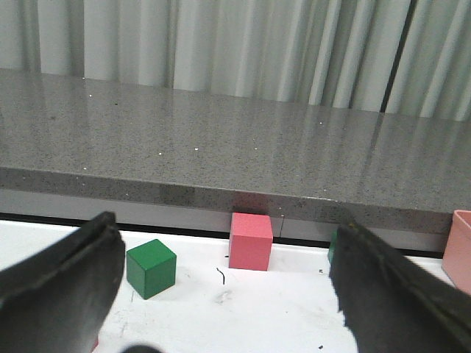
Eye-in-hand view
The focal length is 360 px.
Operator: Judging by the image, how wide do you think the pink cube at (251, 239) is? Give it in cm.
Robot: 6.1 cm
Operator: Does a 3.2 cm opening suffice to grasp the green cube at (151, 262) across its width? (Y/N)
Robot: N
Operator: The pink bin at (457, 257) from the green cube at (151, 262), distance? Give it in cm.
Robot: 45.8 cm
